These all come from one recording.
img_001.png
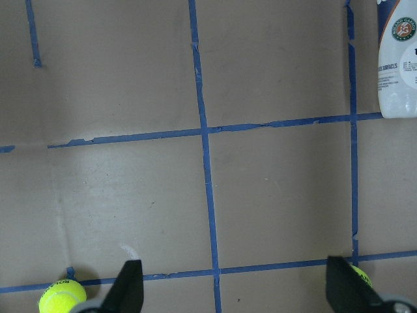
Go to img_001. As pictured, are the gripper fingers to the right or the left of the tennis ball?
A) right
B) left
A
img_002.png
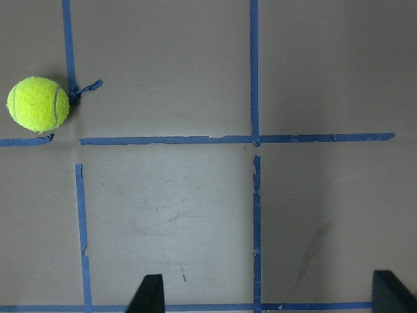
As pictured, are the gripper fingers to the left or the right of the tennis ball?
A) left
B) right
B
